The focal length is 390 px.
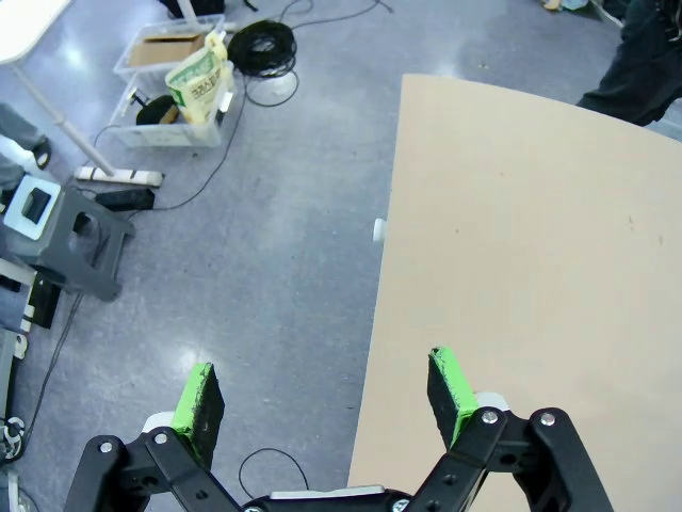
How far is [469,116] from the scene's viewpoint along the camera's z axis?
453 millimetres

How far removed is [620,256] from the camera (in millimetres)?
385

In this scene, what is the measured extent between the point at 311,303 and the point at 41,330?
132.3cm

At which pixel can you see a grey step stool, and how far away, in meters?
(80, 240), 1.558 meters

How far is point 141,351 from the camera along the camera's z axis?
1337mm

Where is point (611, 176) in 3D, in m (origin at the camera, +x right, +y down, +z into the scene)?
(0.360, -0.113, 0.417)

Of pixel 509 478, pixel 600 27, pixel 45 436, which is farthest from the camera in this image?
pixel 600 27

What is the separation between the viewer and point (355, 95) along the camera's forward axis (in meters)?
1.59

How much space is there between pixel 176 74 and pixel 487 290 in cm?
140.6

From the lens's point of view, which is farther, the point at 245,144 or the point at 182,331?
the point at 245,144

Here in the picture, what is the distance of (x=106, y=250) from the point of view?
4.566 feet

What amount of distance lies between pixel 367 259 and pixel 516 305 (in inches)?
38.98

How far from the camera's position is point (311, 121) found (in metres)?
1.57

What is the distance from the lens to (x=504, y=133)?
1.449 feet

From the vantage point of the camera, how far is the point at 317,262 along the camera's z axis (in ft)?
4.51

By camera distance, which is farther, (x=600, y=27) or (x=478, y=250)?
(x=600, y=27)

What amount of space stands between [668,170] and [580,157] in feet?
0.58

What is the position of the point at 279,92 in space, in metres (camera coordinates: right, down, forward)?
(-0.278, -0.771, 1.635)

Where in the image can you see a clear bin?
(172, 101)
